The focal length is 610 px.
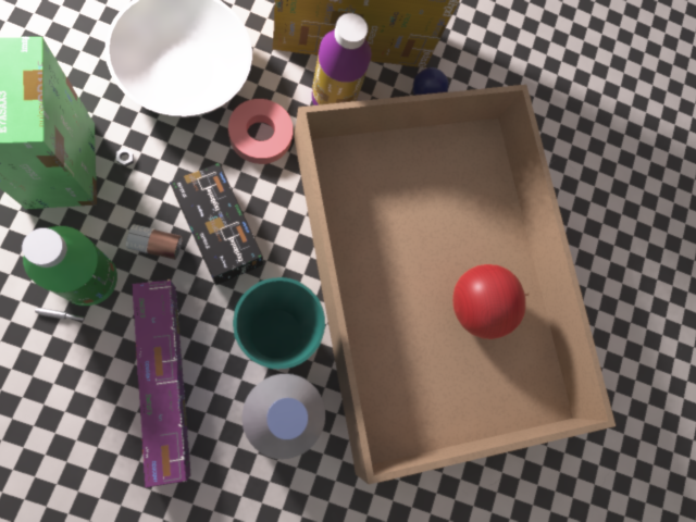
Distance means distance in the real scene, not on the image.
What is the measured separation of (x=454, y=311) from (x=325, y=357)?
0.154m

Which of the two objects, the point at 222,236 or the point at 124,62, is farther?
the point at 124,62

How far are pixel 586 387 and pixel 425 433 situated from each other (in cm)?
17.8

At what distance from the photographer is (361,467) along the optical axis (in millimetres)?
587

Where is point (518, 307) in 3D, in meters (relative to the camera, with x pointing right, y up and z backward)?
(0.175, -0.047, -0.619)

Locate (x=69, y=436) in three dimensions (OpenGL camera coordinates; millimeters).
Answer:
(-273, -172, -605)

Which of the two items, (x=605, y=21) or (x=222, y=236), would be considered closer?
(x=222, y=236)

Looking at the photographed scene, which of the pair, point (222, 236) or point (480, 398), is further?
point (480, 398)

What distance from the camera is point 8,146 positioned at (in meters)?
0.495

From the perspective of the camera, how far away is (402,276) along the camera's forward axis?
686 millimetres

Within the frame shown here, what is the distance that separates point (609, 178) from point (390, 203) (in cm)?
28.7

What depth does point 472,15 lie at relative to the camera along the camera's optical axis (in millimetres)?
777

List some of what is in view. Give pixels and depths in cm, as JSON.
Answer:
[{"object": "bottle", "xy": [342, 62], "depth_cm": 61.2}, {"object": "box", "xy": [218, 223], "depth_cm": 62.5}, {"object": "ball", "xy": [430, 82], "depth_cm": 70.1}, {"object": "battery", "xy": [153, 241], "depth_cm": 63.1}]

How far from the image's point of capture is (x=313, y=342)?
568 mm

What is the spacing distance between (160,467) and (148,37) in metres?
0.461

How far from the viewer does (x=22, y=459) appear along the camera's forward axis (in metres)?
0.595

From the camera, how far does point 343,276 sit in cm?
67.6

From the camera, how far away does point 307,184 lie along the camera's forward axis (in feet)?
2.162
